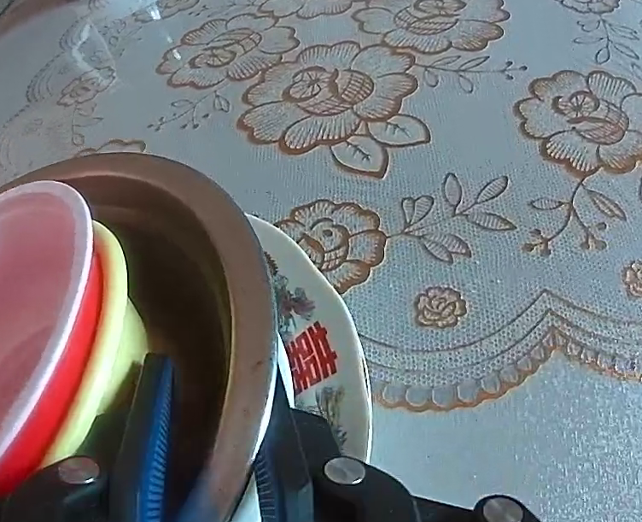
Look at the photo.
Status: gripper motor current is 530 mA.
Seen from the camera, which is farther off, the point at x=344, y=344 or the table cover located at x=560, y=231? the table cover located at x=560, y=231
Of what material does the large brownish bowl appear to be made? It appears to be metal.
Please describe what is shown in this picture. A black gripper is positioned at a metal bowl that holds pink, red and yellow containers and rests on a decorated white plate, all on a floral table covering.
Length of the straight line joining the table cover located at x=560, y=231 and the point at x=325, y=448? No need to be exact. 174 mm
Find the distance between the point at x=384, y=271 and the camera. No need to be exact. 226 mm
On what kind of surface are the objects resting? They are resting on a surface with a pale covering that has a brown floral pattern.
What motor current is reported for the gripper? 530 mA.
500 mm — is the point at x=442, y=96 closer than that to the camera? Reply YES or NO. YES
